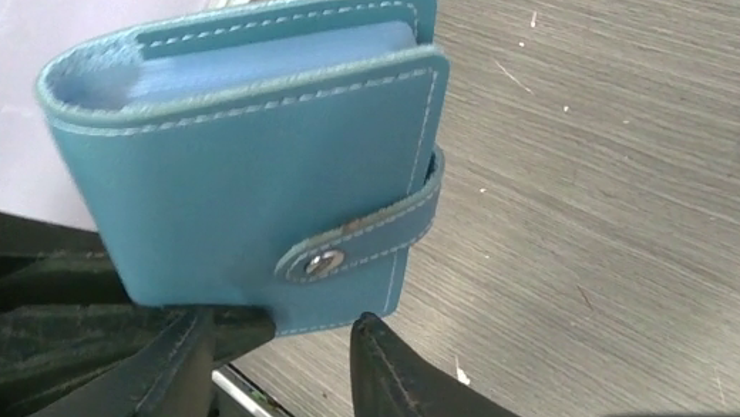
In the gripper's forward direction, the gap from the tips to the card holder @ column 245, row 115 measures 0.7 centimeters.
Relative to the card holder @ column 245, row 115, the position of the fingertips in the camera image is lower.
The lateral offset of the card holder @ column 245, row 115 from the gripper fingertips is 0.5 centimeters left.
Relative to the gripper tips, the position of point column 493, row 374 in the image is lower.
